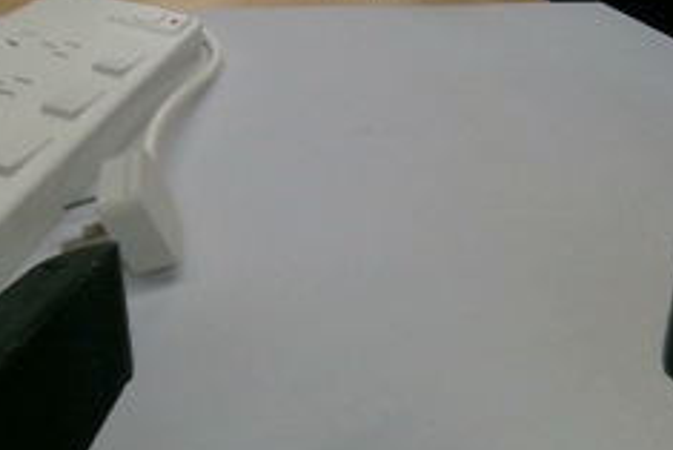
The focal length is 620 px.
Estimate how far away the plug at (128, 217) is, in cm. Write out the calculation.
Physical size ~ 3.9 cm
Opposite edges: (104, 165), (152, 269)
Apparent size = sqrt((152 - 104)**2 + (269 - 165)**2) = 115 px
Depth = focal length * physical size / apparent size = 620 * 3.9 / 115 = 21.0 cm
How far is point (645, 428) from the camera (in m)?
0.213
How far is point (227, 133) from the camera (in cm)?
31.4
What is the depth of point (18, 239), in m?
0.214
